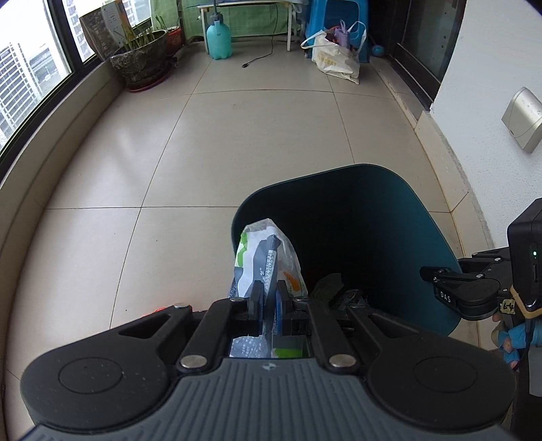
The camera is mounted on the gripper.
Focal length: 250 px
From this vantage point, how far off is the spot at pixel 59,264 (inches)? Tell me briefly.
Approximately 21.1 inches.
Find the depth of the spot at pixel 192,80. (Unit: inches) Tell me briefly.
Maybe 39.4 inches.
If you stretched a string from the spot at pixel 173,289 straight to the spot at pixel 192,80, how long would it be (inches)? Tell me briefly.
Roughly 37.7 inches in a straight line.
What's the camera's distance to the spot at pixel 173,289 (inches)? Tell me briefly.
Around 20.3 inches.
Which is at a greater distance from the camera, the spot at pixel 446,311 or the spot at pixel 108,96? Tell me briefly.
The spot at pixel 108,96 is farther.
